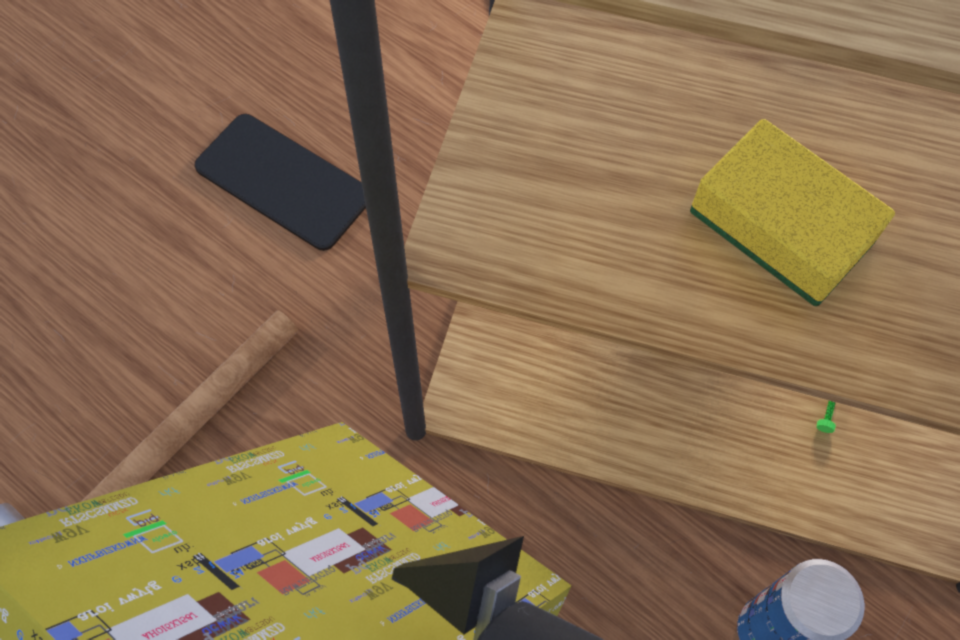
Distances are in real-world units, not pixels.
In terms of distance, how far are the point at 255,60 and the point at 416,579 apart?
2.397 ft

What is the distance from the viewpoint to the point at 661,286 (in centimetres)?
61.2

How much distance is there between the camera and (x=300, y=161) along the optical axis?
962 millimetres

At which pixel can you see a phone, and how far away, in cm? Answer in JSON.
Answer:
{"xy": [283, 181], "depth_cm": 95.3}

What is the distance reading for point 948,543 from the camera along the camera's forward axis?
818 millimetres

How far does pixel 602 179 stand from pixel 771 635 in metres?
0.334

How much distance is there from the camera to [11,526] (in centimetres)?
40.8

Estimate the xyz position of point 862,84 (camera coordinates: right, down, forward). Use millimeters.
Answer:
(244, -150, 673)

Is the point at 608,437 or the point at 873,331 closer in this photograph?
the point at 873,331

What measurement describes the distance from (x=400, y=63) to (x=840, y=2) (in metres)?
0.703

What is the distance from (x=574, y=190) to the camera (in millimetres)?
639

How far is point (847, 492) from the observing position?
83.4 centimetres

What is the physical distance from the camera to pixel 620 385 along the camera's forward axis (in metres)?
0.871

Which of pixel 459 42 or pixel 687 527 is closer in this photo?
pixel 687 527

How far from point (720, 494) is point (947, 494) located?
18.0cm

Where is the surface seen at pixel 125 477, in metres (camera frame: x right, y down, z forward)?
(-0.275, 0.122, 0.819)

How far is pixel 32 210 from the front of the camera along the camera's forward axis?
0.948 meters

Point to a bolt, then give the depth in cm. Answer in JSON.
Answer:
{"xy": [827, 422], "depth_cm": 84.4}

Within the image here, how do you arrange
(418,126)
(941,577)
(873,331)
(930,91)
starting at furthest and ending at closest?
(418,126)
(941,577)
(930,91)
(873,331)
